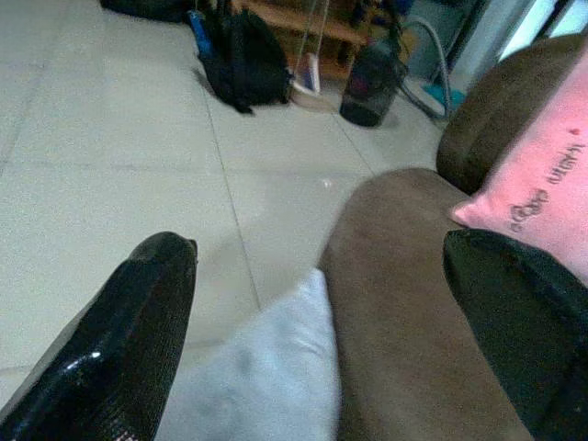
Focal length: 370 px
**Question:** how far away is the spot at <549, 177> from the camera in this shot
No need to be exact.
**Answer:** Its depth is about 46 centimeters.

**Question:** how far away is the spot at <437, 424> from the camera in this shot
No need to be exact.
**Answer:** Its depth is about 33 centimeters.

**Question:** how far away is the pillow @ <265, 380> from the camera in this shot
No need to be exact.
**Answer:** Its depth is about 35 centimeters.

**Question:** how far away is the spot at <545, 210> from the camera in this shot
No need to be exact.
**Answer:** Its depth is about 46 centimeters.

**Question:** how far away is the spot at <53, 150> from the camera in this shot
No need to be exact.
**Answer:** Its depth is about 100 centimeters.

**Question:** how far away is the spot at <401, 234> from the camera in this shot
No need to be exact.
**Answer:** Its depth is about 49 centimeters.

